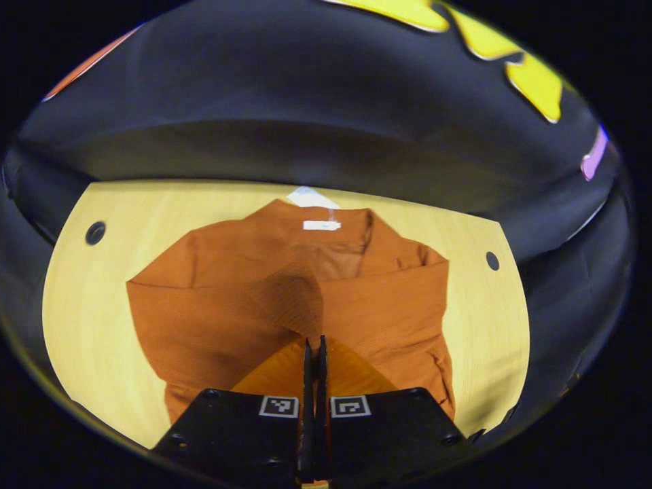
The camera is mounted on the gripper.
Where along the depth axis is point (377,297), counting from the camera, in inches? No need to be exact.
The camera is 8 in from point (377,297).
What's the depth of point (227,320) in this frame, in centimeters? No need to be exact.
I'd say 17 cm.
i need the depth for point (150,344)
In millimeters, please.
The camera is 140 mm from point (150,344).
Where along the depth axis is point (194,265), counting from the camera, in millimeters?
Looks like 197 mm.
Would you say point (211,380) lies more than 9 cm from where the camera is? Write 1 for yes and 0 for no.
1
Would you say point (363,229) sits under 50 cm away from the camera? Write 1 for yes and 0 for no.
1
